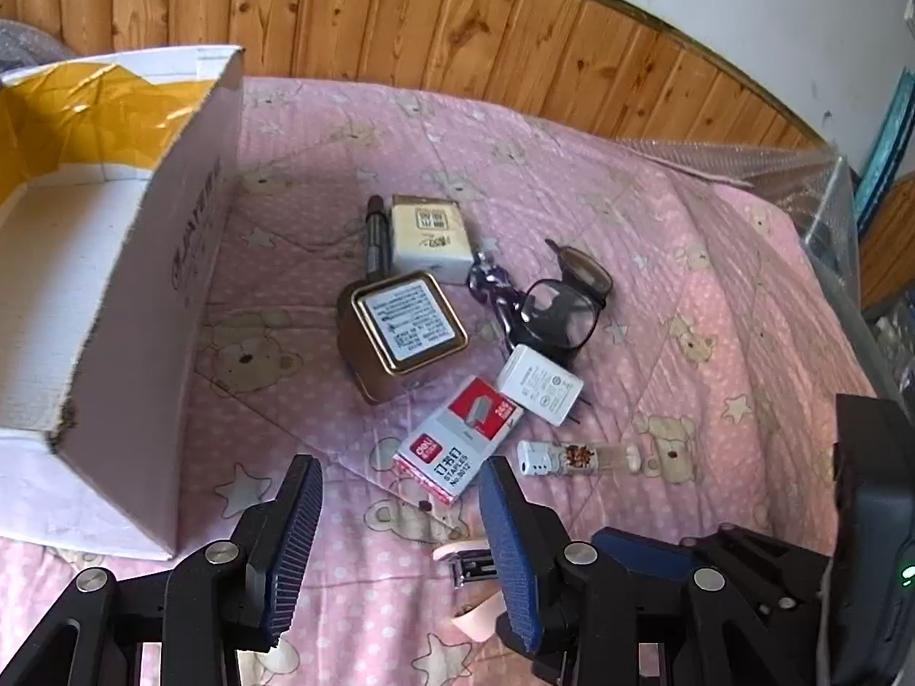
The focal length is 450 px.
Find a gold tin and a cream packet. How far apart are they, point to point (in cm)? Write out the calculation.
Gold tin: at (402, 327), depth ~ 21.2 cm
Cream packet: at (430, 231), depth ~ 30.6 cm
Difference across the image ~ 7.5 cm
Depth difference = 30.6 - 21.2 = 9.4 cm
Total distance = sqrt(difference across the image**2 + depth difference**2) = sqrt(7.5**2 + 9.4**2) = 12.0 cm
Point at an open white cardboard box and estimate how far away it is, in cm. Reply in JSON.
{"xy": [37, 335], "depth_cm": 21.9}
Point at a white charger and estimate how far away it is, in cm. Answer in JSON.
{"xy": [540, 384], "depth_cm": 24.5}
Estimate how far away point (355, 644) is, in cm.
16.4
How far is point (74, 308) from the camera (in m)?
0.24
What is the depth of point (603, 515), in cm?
22.5
